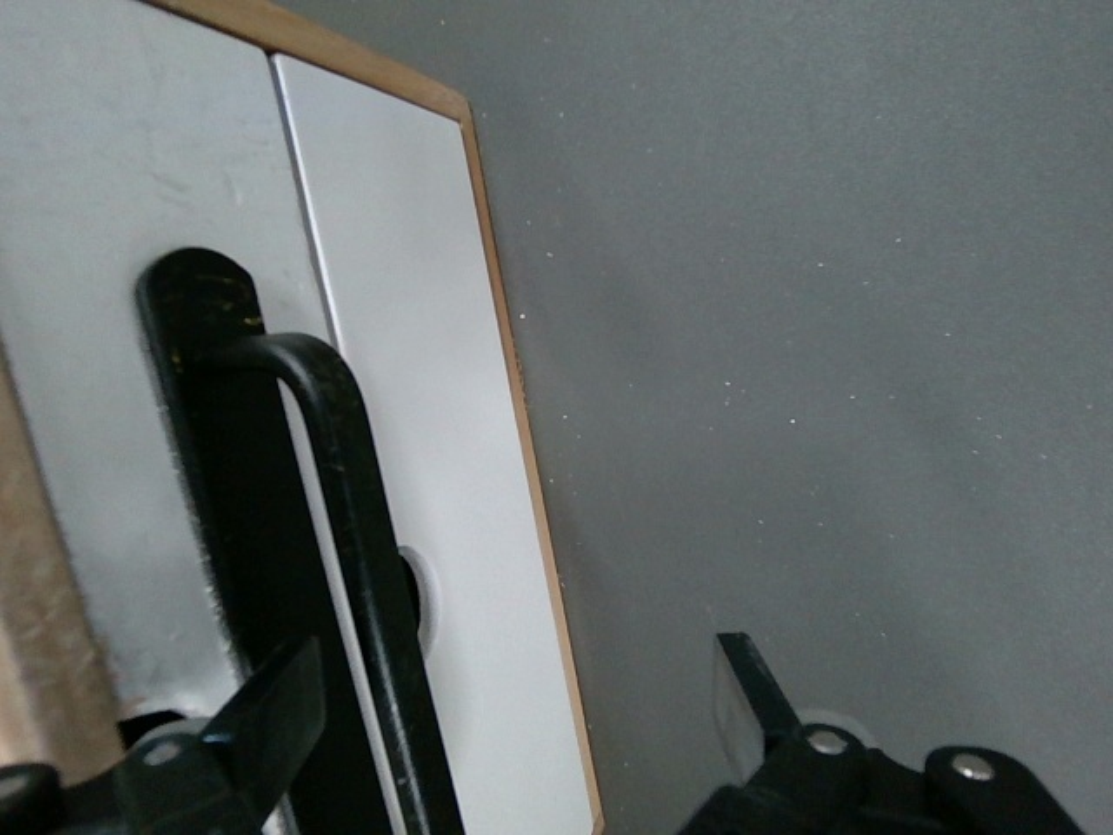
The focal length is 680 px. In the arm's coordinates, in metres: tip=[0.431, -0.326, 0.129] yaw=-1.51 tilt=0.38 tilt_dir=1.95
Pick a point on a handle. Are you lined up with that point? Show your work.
Handle: at (355, 521)
Going straight down, the gripper lands at: (651, 504)
Offset right in the picture ≈ -0.026 m
Offset up in the picture ≈ 0.046 m (measured in the arm's xy plane; from this camera angle, the point appears below the landing spot)
Picture right, in the arm's axes = (cos(yaw), sin(yaw)) = (cos(-1.51), sin(-1.51)) = (0.061, -0.998)
Picture up, in the arm's axes = (-sin(yaw), cos(yaw)) = (0.998, 0.061)
Move = offset right × picture right + offset up × picture up = -0.026 × (0.061, -0.998) + 0.046 × (0.998, 0.061) = (0.044, 0.029) m
Target = tip + move = (0.431, -0.326) + (0.044, 0.029) = (0.475, -0.297) m
Length of the move = √(0.044² + 0.029²) = 0.053 m
Lined up (within 0.02 m)? 0.053 ≥ 0.02, so no
